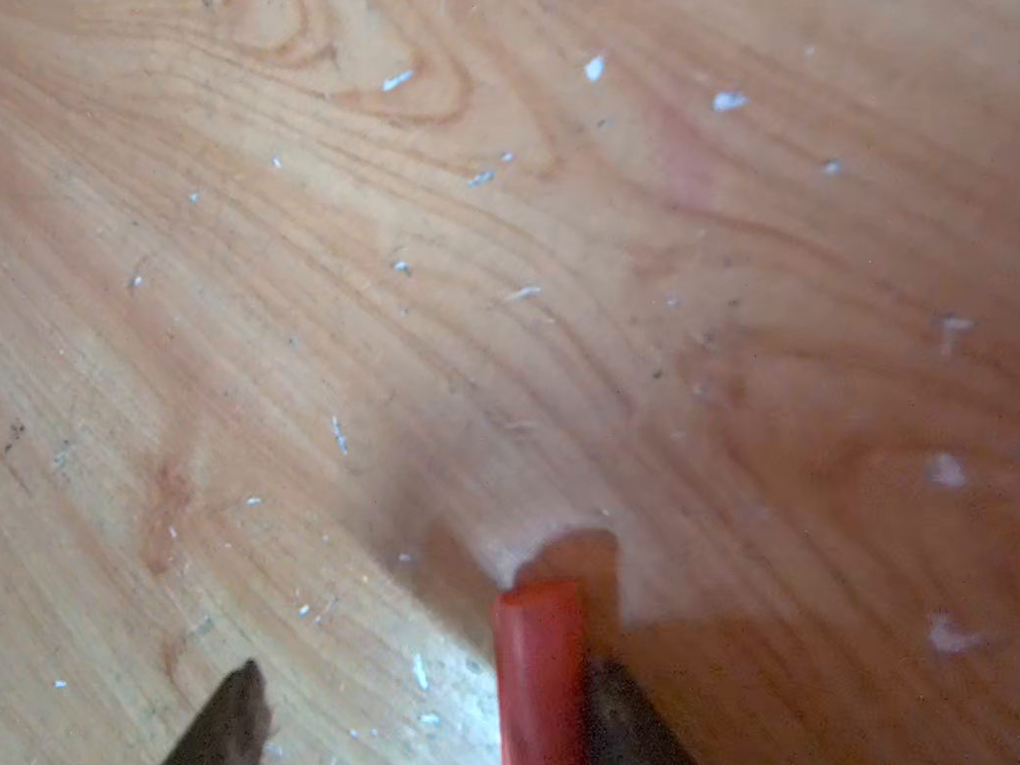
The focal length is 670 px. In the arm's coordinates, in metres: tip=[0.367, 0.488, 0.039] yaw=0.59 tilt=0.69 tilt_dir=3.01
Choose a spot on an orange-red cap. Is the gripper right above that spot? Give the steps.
Orange-red cap: at (542, 734)
Spot straight below the gripper: (473, 649)
Gap right in the picture ≈ 0.015 m
Gap up in the picture ≈ -0.004 m
Picture right, in the arm's axes = (cos(yaw), sin(yaw)) = (cos(0.59), sin(0.59)) = (0.831, 0.556)
Picture up, in the arm's axes = (-sin(yaw), cos(yaw)) = (-0.556, 0.831)
Move = gap right × picture right + gap up × picture up = 0.015 × (0.831, 0.556) + (-0.004) × (-0.556, 0.831) = (0.015, 0.005) m
New position = tip + move = (0.367, 0.488) + (0.015, 0.005) = (0.382, 0.493) m
Length of the move = √(0.015² + 0.005²) = 0.016 m
Lined up (within 0.02 m)? 0.016 < 0.02, so yes
